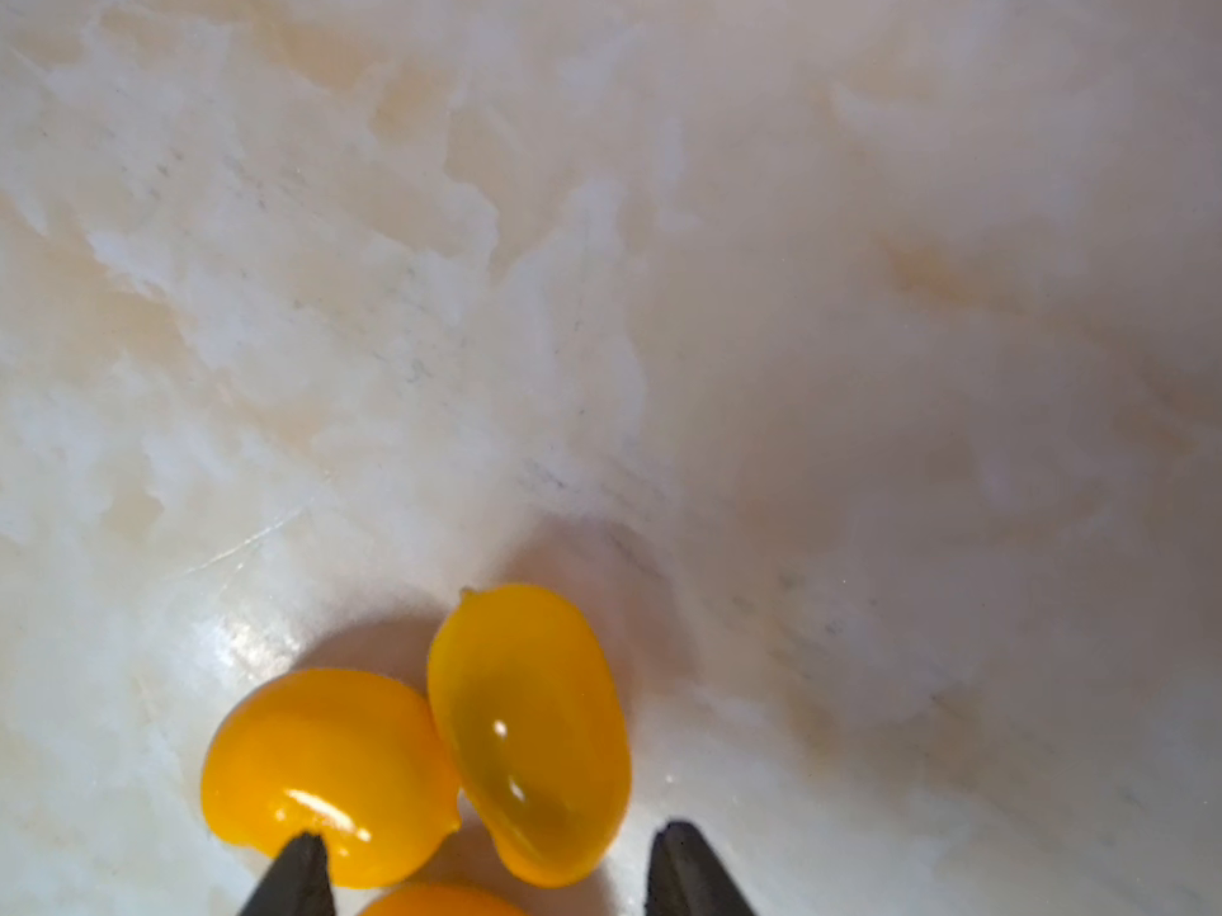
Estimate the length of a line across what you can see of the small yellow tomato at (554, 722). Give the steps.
Physical span ~ 2.3 cm
Edges: (456, 766), (616, 695)
Span in the image = sqrt((616 - 456)**2 + (766 - 695)**2) = 175 px
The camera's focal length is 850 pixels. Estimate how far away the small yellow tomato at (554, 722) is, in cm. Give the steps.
Distance = focal length * physical span / span in the image = 850 * 2.3 / 175 = 11.2 cm
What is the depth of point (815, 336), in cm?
11.8
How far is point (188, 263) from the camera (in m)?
0.141
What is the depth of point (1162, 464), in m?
0.108
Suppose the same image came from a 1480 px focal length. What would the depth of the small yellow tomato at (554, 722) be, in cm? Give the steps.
Distance = focal length * physical span / span in the image = 1480 * 2.3 / 175 = 19.5 cm
